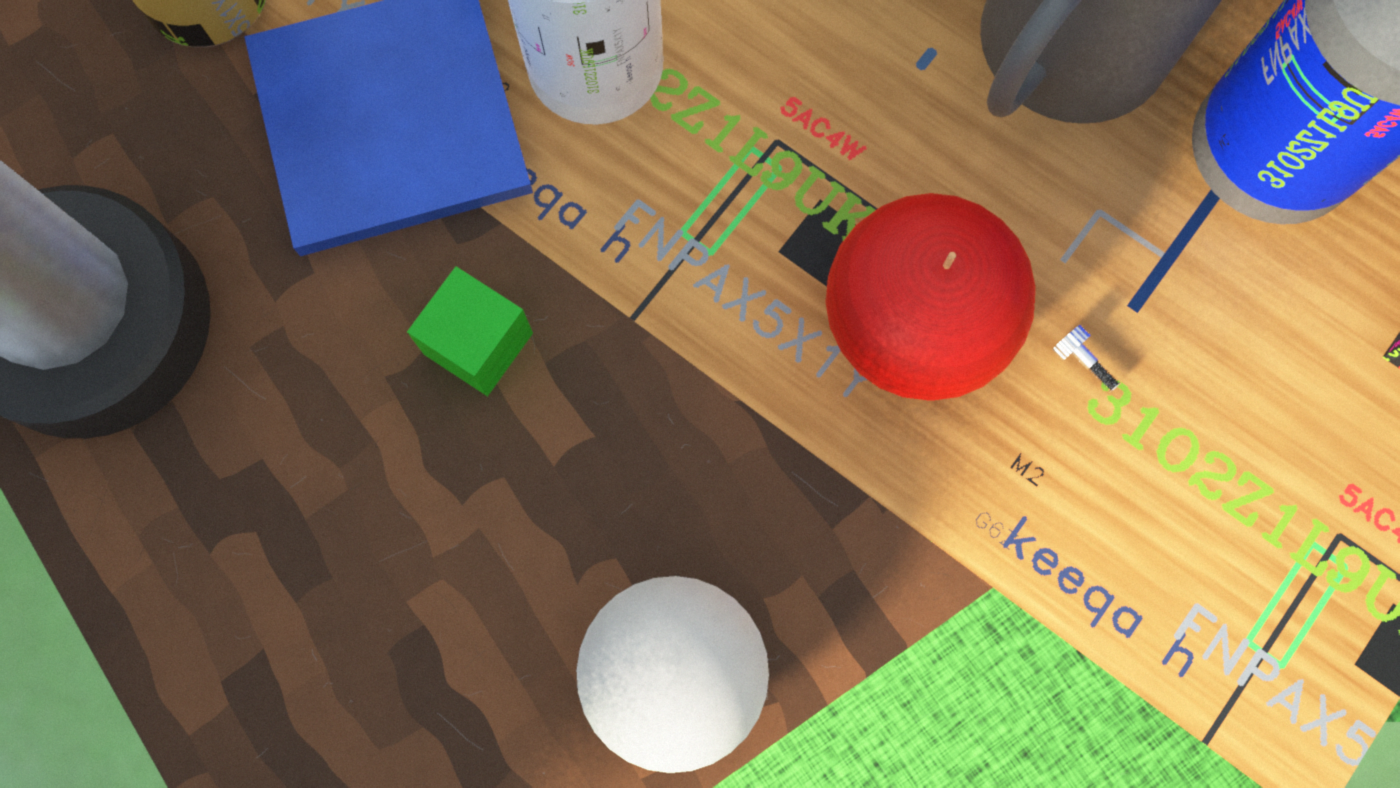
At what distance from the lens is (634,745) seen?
0.430m

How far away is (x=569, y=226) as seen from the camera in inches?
20.91

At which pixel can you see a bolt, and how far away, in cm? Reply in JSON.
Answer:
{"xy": [1084, 355], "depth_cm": 50.8}

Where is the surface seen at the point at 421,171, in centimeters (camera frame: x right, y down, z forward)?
(-11.2, -9.0, 52.7)

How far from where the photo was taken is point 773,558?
0.499 m

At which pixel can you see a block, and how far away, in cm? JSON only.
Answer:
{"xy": [471, 331], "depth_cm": 48.8}

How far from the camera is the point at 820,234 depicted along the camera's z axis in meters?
0.530

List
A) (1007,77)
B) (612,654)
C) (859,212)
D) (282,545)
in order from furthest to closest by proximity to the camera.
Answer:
1. (859,212)
2. (282,545)
3. (1007,77)
4. (612,654)

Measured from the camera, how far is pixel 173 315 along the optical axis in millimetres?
488

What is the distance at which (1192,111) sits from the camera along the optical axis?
54.4 centimetres

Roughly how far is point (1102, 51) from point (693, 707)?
28.2cm

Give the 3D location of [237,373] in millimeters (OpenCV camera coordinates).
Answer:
(-183, -8, 516)

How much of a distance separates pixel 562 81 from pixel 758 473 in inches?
6.72

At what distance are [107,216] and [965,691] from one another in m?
0.834

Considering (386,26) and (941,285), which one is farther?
(386,26)

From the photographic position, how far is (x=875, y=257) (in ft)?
1.509

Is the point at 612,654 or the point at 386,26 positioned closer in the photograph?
the point at 612,654

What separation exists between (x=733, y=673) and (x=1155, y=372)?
215 millimetres

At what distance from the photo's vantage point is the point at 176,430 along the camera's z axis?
0.511m
